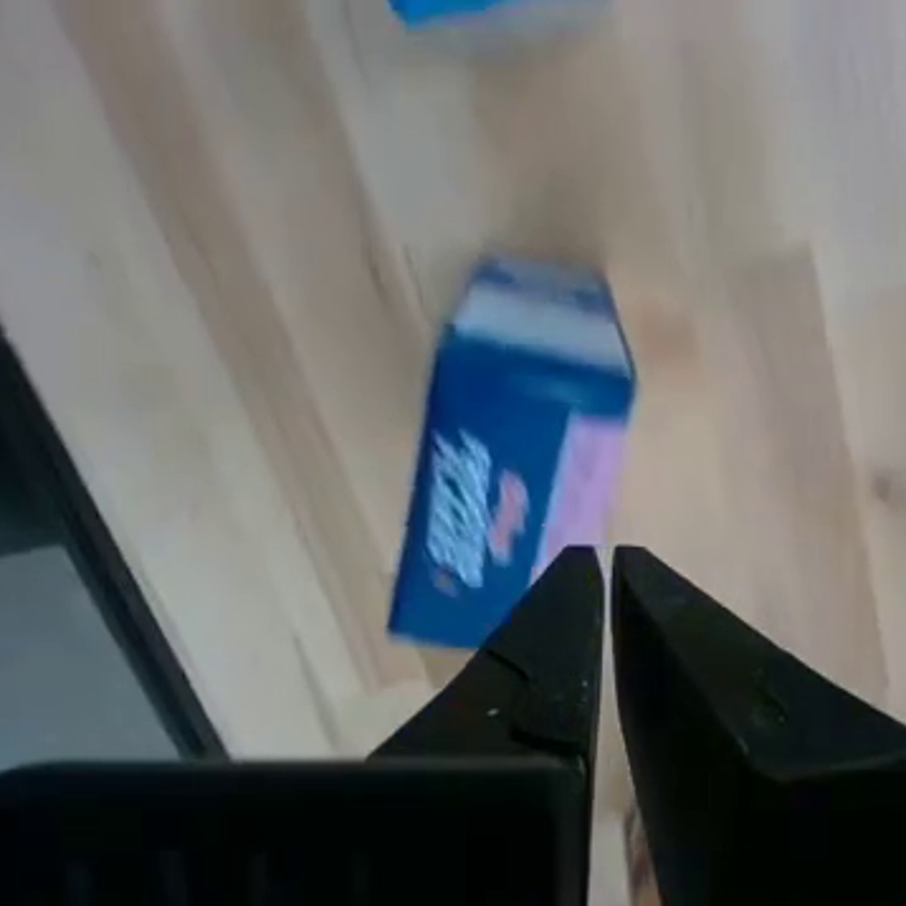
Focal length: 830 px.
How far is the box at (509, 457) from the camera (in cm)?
17.0
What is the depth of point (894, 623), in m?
0.32
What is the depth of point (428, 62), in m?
0.25
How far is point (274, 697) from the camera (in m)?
0.34
